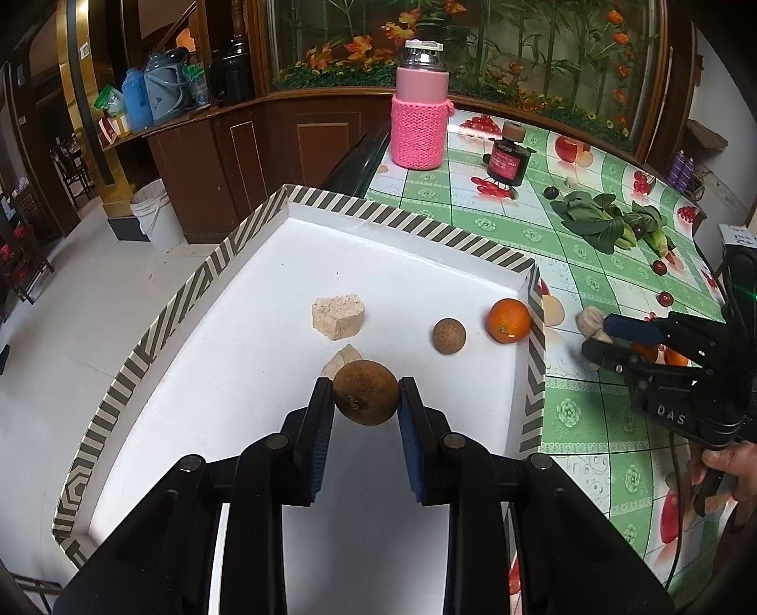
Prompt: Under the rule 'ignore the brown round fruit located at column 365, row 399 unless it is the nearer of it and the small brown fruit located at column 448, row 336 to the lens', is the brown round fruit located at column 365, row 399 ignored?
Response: no

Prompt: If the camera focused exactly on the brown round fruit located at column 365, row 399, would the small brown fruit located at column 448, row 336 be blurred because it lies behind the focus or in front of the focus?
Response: behind the focus

